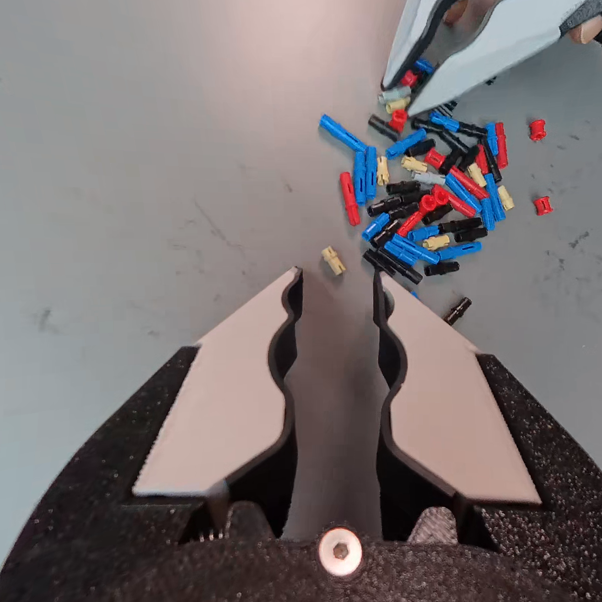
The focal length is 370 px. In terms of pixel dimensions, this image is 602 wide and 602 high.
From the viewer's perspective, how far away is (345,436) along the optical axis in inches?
5.76

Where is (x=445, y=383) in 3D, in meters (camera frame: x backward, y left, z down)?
(-0.081, -0.034, 0.019)

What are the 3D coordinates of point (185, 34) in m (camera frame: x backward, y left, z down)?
(-0.169, 0.048, -0.114)

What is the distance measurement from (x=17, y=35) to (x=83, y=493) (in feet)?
0.574

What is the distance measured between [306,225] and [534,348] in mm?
125

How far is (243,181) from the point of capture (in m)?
0.161

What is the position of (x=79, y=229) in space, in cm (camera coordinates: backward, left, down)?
(-14.6, 8.0, -2.6)

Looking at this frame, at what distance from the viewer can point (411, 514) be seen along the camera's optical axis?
0.234 feet

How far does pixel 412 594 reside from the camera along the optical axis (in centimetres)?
4.5

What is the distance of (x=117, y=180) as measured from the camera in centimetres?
15.2

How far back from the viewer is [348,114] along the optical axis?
176mm

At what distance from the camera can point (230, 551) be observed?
5.1cm

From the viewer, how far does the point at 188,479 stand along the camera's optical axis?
0.216 feet

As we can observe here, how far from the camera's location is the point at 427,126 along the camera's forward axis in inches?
7.02

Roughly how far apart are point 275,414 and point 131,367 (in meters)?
0.083

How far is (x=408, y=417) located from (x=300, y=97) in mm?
155

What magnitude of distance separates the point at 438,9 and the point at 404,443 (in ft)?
0.568
